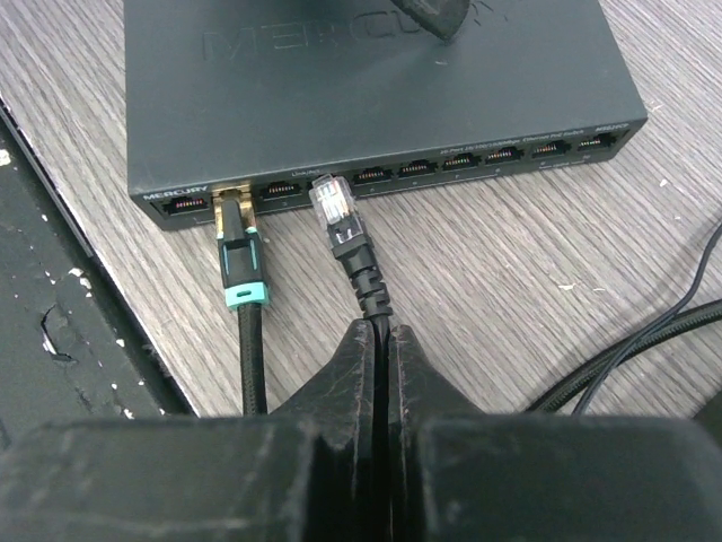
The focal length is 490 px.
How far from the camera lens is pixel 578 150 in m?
0.159

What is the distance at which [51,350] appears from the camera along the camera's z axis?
153 millimetres

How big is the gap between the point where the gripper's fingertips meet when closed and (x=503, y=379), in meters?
0.039

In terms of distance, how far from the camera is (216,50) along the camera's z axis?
0.159 meters

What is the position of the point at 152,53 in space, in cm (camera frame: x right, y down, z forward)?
(-6.6, -6.9, 15.9)

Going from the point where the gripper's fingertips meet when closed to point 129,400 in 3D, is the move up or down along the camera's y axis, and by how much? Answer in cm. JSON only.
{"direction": "down", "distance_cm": 1.8}

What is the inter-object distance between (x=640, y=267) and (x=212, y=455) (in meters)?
0.162

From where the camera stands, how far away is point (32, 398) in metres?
0.148

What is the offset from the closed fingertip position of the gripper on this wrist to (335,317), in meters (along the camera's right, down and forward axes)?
(-0.015, -0.005, 0.005)

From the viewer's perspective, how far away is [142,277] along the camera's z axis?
0.160 m

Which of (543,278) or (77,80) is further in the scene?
(77,80)

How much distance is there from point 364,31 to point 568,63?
66mm

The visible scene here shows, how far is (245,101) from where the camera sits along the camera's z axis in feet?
0.498

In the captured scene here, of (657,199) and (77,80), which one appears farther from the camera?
(77,80)

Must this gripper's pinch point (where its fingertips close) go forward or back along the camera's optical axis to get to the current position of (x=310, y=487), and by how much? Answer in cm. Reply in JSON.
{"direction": "back", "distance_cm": 11.3}

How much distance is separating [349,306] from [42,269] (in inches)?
3.88

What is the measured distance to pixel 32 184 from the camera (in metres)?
0.172

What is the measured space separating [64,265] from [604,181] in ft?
0.601

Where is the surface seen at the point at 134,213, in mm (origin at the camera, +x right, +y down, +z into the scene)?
(-75, -19, 168)

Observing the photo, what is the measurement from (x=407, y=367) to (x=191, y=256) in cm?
9.1

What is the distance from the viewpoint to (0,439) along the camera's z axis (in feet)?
0.476

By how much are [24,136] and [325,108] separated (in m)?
0.112

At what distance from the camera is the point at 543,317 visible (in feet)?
0.500

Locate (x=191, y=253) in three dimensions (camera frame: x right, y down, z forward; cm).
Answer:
(-5.5, -0.6, 16.2)

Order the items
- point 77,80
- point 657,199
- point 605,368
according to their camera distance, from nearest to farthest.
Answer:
point 605,368 → point 657,199 → point 77,80

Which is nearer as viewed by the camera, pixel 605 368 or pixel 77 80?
pixel 605 368

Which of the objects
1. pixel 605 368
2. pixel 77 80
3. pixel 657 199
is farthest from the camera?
pixel 77 80
